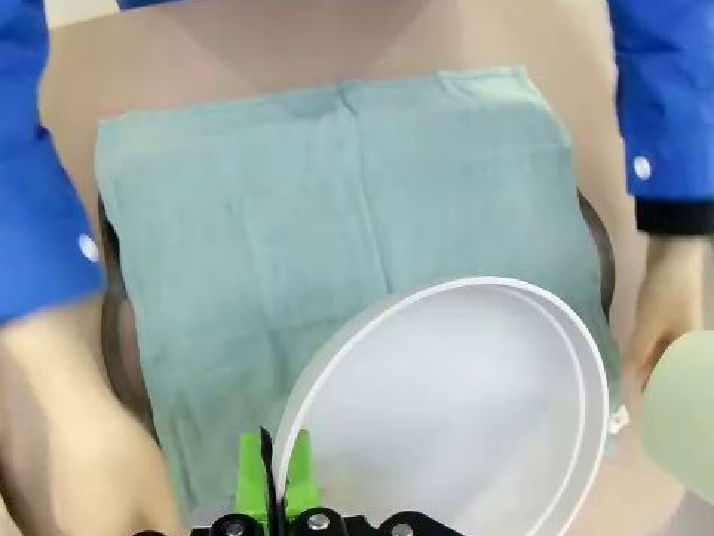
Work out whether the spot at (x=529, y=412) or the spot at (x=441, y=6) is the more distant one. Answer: The farther one is the spot at (x=441, y=6).
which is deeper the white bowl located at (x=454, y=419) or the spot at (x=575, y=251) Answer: The spot at (x=575, y=251), I'd say.
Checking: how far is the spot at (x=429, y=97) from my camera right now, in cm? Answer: I'd estimate 46 cm.
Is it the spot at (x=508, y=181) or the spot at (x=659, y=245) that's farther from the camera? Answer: I think the spot at (x=508, y=181).
